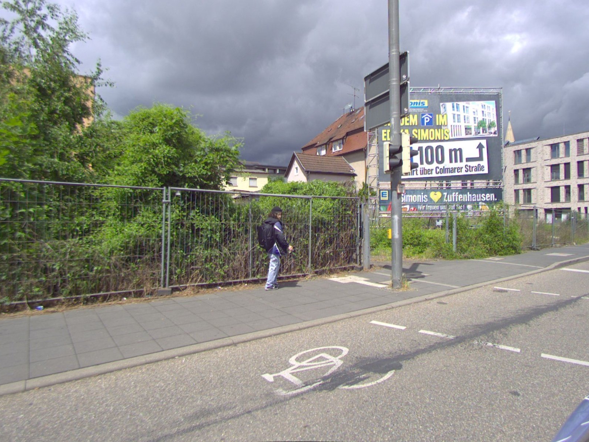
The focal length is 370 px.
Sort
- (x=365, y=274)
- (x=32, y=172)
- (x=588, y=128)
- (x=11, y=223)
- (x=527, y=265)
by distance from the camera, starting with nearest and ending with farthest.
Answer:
1. (x=11, y=223)
2. (x=32, y=172)
3. (x=365, y=274)
4. (x=527, y=265)
5. (x=588, y=128)

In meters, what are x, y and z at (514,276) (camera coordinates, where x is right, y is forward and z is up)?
(5.60, 9.18, -1.36)

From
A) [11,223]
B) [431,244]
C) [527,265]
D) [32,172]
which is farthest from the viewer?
[431,244]

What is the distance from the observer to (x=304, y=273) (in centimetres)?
885

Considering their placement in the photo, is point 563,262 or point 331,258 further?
point 563,262

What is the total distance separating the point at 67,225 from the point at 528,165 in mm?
69771

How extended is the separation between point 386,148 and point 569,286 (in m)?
5.23

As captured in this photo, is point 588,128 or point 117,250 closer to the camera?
point 117,250

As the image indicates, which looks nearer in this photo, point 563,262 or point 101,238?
point 101,238

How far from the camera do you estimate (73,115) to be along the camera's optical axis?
8389 mm

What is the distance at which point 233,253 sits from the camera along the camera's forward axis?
7835 millimetres

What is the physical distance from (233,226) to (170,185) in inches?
61.6

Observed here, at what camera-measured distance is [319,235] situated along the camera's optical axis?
9477 mm

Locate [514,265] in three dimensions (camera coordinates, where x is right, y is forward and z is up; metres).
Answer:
(6.67, 10.95, -1.30)

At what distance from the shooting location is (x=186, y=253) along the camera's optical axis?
300 inches

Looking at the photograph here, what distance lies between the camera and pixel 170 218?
22.9 feet

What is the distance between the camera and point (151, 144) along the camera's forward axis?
24.7 ft

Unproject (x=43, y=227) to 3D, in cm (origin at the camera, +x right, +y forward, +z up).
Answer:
(-446, 661, -11)

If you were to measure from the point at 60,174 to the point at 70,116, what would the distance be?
121 centimetres

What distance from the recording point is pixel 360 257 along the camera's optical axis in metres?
10.3

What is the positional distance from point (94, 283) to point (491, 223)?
1403 cm

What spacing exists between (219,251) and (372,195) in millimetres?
11094

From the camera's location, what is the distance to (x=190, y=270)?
7395 millimetres
